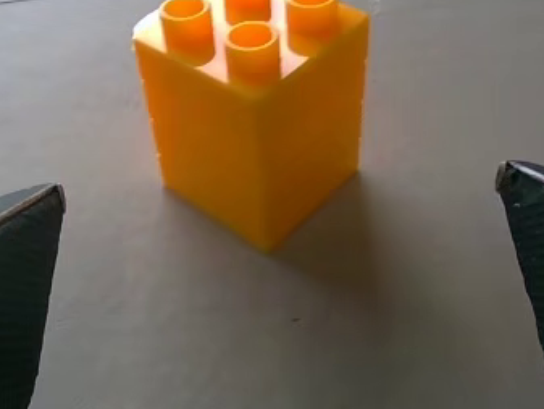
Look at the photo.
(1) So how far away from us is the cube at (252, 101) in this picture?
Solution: Its depth is about 4 inches.
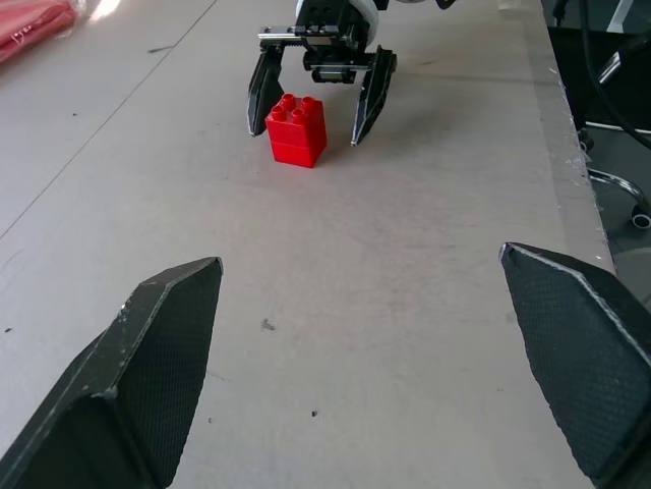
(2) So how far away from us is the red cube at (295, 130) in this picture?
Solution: Its depth is about 11 inches.
